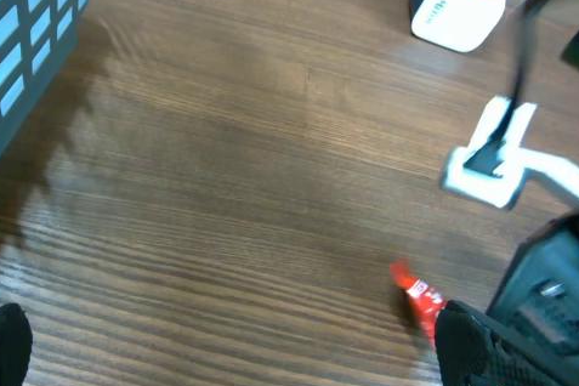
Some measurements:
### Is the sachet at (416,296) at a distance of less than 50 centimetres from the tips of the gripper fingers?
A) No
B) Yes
B)

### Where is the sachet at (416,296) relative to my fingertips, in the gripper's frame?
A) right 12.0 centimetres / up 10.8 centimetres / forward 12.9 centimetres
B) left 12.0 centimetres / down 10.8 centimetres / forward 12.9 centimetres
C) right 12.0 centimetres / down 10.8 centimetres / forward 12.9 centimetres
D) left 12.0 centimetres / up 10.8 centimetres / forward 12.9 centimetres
C)

